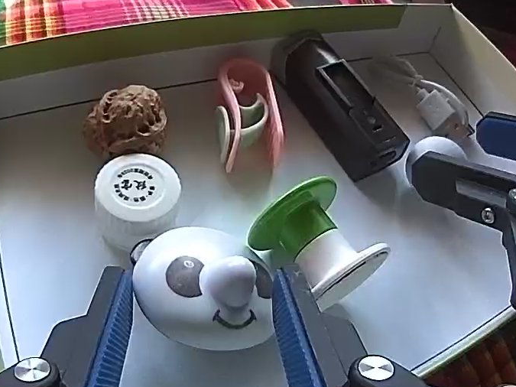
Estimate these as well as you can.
Imagine arms parked at each side of the frame. Which arm, right or left, would need to stretch less to reach the walnut at (125, 120)?
left

In a NumPy image array indexed as img[row, col] with row 0 at the top, is the row index of the walnut at (125, 120) larger than that of the white cap at (138, 189)?
no

